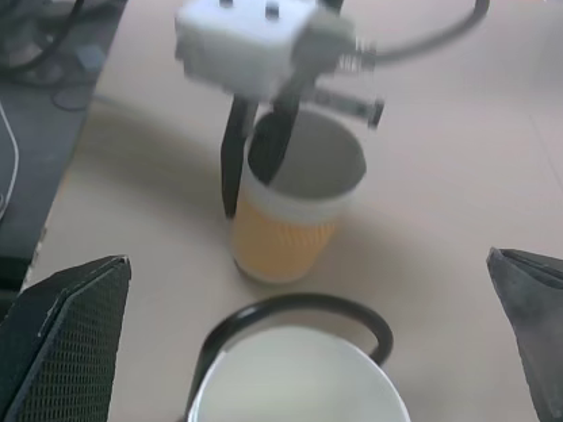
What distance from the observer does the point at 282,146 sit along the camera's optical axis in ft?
0.923

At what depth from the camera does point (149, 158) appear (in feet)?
1.229

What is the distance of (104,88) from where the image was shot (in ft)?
1.349

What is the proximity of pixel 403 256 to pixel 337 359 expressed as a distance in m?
0.175

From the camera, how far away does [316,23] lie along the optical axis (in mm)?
211

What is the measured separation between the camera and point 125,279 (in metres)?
0.098

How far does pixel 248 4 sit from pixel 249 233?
0.133m

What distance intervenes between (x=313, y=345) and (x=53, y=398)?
14.4 centimetres

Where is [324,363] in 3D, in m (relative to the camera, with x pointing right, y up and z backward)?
(0.016, -0.059, -0.206)

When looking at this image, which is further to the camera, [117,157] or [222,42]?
[117,157]

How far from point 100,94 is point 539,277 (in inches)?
15.02

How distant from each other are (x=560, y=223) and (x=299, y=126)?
0.835 ft

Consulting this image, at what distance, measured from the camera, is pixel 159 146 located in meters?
0.383

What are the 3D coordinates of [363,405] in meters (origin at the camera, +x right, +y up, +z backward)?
(0.032, -0.075, -0.206)

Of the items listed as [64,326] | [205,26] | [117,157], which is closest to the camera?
[64,326]

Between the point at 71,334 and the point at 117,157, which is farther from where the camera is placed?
the point at 117,157

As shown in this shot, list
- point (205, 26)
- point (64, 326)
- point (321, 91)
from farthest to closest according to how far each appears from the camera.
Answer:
point (321, 91), point (205, 26), point (64, 326)

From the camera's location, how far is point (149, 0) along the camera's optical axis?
0.499 m

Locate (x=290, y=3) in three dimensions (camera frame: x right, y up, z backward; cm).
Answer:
(0.3, 8.1, -20.9)

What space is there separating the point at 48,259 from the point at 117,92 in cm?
15.8

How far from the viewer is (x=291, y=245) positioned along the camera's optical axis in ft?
0.962

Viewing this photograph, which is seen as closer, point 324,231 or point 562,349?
point 562,349

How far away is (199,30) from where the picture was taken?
198 mm
